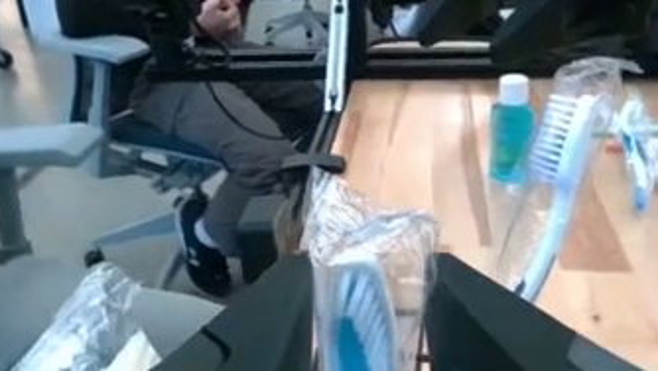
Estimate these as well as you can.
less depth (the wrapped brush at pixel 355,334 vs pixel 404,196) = the wrapped brush at pixel 355,334
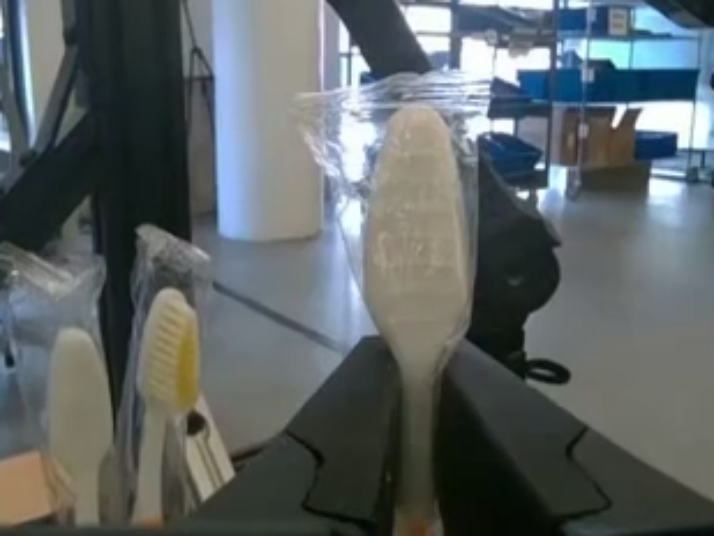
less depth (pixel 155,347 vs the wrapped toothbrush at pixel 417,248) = the wrapped toothbrush at pixel 417,248
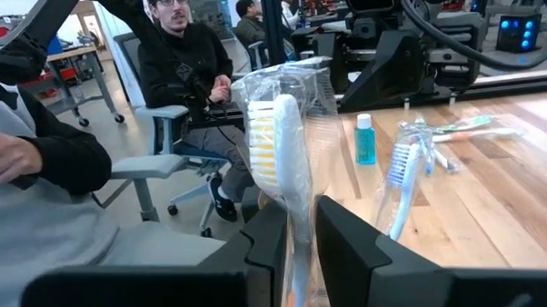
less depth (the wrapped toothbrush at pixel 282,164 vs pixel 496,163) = the wrapped toothbrush at pixel 282,164
